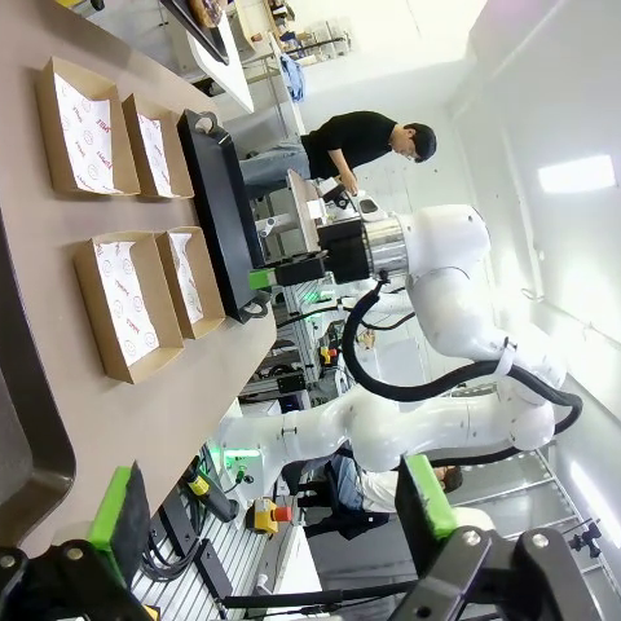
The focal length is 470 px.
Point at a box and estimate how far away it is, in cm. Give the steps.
Location: (145, 258)
Endpoints: (110, 234), (148, 375)
Apparent size = √((148 - 110)² + (375 - 234)²) = 146 px
Real size ≈ 15.5 cm
Depth = focal length · real size / apparent size = 470 · 15.5 / 146 = 49.9 cm
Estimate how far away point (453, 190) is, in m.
4.512
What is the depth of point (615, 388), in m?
2.583
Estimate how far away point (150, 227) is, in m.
0.589
